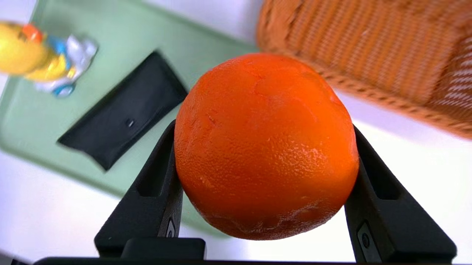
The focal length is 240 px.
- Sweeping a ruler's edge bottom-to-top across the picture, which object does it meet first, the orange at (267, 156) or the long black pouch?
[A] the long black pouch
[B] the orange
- B
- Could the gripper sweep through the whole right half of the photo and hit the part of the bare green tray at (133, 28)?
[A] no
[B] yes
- A
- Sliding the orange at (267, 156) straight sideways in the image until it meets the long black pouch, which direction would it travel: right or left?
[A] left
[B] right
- A
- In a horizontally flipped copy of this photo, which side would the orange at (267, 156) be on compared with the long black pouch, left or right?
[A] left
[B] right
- A
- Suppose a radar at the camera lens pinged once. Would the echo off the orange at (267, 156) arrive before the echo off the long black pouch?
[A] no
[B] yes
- B
